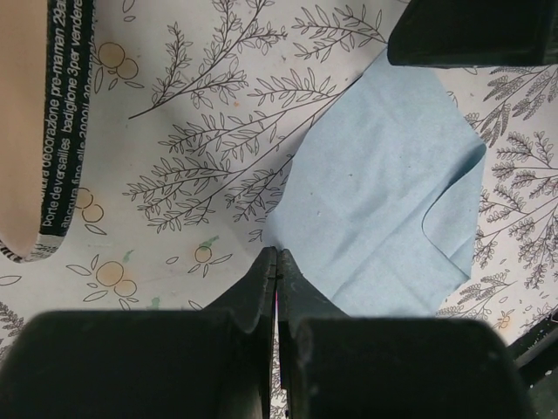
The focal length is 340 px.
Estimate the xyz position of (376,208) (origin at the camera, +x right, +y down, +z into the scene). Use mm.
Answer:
(50, -2, 178)

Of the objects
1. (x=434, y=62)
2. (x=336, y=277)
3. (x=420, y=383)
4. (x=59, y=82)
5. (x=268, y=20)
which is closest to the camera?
(x=420, y=383)

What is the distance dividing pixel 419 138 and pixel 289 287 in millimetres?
121

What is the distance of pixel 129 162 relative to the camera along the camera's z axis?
14.8 centimetres

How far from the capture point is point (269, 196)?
0.544 feet

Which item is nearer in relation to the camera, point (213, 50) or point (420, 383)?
point (420, 383)

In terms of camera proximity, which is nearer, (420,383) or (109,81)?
(420,383)

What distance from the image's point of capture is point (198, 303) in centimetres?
17.0

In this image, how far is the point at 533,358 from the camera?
247 mm

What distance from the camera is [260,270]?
11.6cm

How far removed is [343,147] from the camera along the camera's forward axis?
16.8 cm

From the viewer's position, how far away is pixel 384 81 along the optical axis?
0.166 meters

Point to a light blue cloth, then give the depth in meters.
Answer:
(384, 200), 0.178 meters

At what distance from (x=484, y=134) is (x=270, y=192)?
12.4cm

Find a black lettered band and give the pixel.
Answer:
(63, 132)

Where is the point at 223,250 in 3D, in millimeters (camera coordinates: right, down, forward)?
(-28, 19, 167)

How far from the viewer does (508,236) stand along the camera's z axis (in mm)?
206

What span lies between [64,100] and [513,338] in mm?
281

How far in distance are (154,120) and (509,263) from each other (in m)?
0.221
